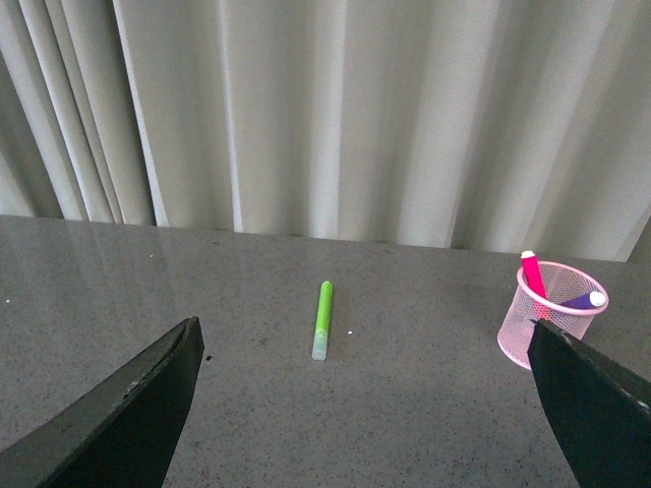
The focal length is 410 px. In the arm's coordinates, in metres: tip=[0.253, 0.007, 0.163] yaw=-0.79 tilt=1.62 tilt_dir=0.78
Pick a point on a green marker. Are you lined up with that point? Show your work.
Green marker: at (319, 348)
Spot straight below the gripper: below the picture
Gap right in the picture ≈ -0.007 m
Gap up in the picture ≈ 0.280 m
Picture right, in the arm's axes = (cos(yaw), sin(yaw)) = (cos(-0.79), sin(-0.79)) = (0.704, -0.710)
Picture up, in the arm's axes = (-sin(yaw), cos(yaw)) = (0.710, 0.704)
Move = gap right * picture right + gap up * picture up = -0.007 * (0.704, -0.710) + 0.280 * (0.710, 0.704) = (0.194, 0.202) m
Goal = tip + move = (0.253, 0.007) + (0.194, 0.202) = (0.447, 0.209) m
Length of the move = sqrt(0.194^2 + 0.202^2) = 0.280 m
Lined up (within 0.02 m)? 0.280 >= 0.02, so no
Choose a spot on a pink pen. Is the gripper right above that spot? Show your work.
Pink pen: at (530, 261)
Spot straight below the gripper: below the picture
Gap right in the picture ≈ 0.217 m
Gap up in the picture ≈ 0.299 m
Picture right, in the arm's axes = (cos(yaw), sin(yaw)) = (cos(-0.79), sin(-0.79)) = (0.704, -0.710)
Picture up, in the arm's axes = (-sin(yaw), cos(yaw)) = (0.710, 0.704)
Move = gap right * picture right + gap up * picture up = 0.217 * (0.704, -0.710) + 0.299 * (0.710, 0.704) = (0.365, 0.056) m
Goal = tip + move = (0.253, 0.007) + (0.365, 0.056) = (0.618, 0.063) m
Length of the move = sqrt(0.365^2 + 0.056^2) = 0.369 m
Lined up (within 0.02 m)? 0.369 >= 0.02, so no
